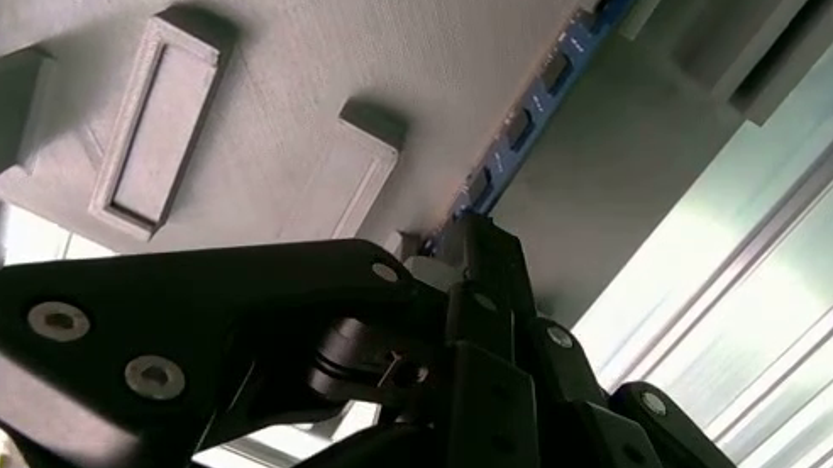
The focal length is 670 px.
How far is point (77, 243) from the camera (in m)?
0.202
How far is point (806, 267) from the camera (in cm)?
19.6
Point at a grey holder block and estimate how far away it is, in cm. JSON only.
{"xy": [187, 44], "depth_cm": 15.3}
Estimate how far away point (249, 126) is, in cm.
17.4
